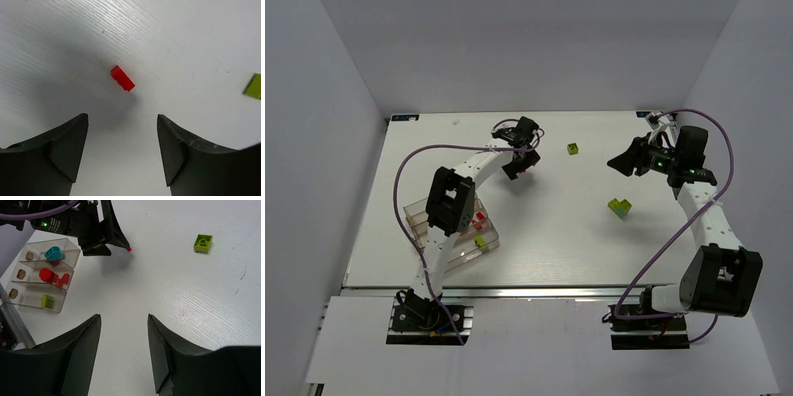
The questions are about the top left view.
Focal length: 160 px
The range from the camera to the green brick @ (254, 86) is 21.7 centimeters.
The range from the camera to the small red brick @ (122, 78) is 15.4 centimeters.
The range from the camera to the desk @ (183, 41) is 17.1 centimeters.
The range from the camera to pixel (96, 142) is 19.9 centimeters.
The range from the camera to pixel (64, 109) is 16.9 centimeters.
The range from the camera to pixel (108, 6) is 13.8 centimeters.
